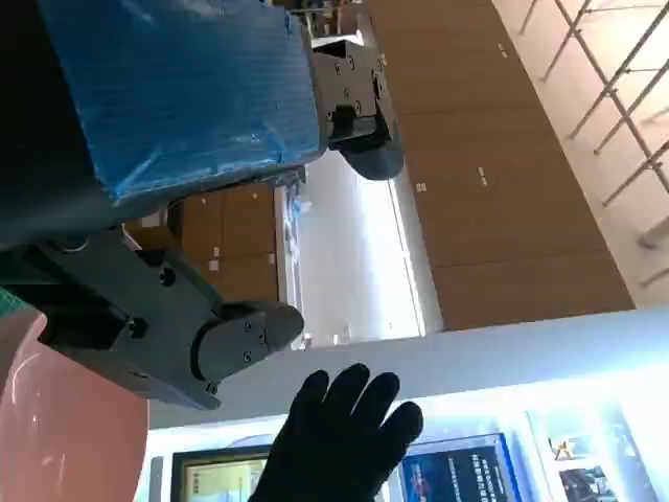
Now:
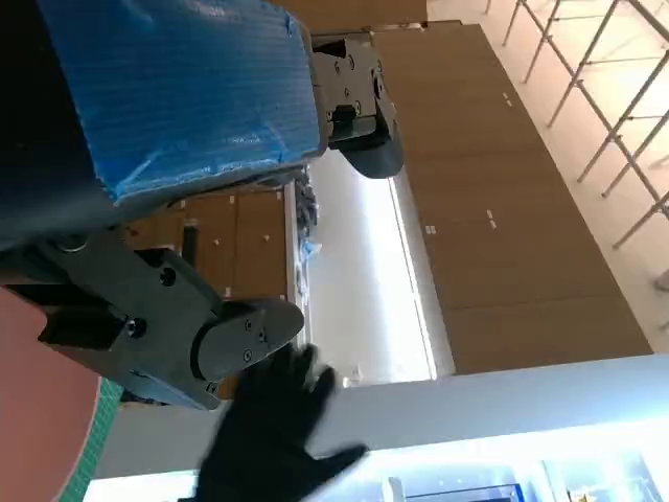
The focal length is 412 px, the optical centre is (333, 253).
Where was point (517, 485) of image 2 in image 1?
[501, 434]
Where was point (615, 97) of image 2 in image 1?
[613, 49]
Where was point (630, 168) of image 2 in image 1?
[624, 124]
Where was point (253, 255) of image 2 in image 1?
[241, 214]
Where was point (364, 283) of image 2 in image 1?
[354, 242]
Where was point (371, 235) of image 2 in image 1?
[361, 193]
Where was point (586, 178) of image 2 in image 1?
[579, 134]
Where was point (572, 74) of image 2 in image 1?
[570, 24]
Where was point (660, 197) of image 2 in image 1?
[651, 153]
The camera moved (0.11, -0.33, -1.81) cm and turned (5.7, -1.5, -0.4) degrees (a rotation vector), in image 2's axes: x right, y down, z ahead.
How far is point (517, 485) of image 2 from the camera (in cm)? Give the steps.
Same point in image 1: (501, 434)
Lens distortion: small
With the camera's turn undone = (501, 434) rotated by (-5.7, 1.5, 0.4) degrees = (521, 489)
Shift in x = 521 − 517 = 4 px, too small to triangulate
Depth ≈ 98.3 cm
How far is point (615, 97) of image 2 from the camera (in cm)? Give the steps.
Same point in image 1: (613, 49)
Lens distortion: small
With the camera's turn undone = (613, 49) rotated by (-5.7, 1.5, 0.4) degrees = (618, 97)
Shift in x = 618 − 615 = 3 px, too small to triangulate
Depth ≈ 285.4 cm
